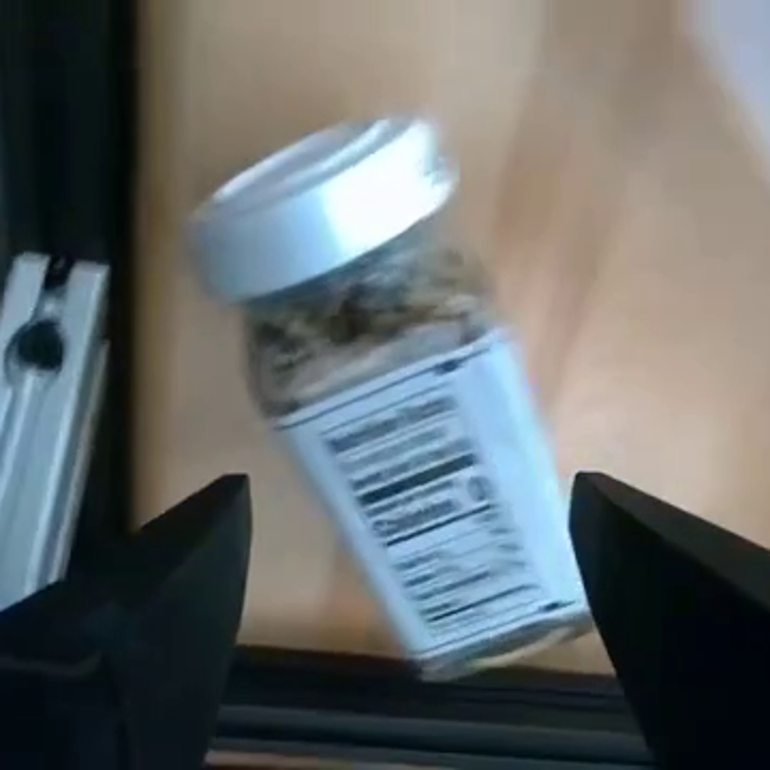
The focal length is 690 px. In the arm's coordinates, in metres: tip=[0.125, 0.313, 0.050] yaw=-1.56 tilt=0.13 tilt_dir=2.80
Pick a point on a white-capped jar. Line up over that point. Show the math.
White-capped jar: at (388, 386)
Going straight down, the gripper lands at: (415, 471)
Gap right in the image ≈ -0.005 m
Gap up in the image ≈ 0.017 m
Image right, in the arm's axes = (cos(yaw), sin(yaw)) = (cos(-1.56), sin(-1.56)) = (0.011, -1.000)
Image up, in the arm's axes = (-sin(yaw), cos(yaw)) = (1.000, 0.011)
Move = gap right × image right + gap up × image up = -0.005 × (0.011, -1.000) + 0.017 × (1.000, 0.011) = (0.017, 0.005) m
New position = tip + move = (0.125, 0.313) + (0.017, 0.005) = (0.142, 0.318) m
Distance to move = √(0.017² + 0.005²) = 0.018 m
Lined up before moving (within 0.02 m)? 0.018 < 0.02, so yes
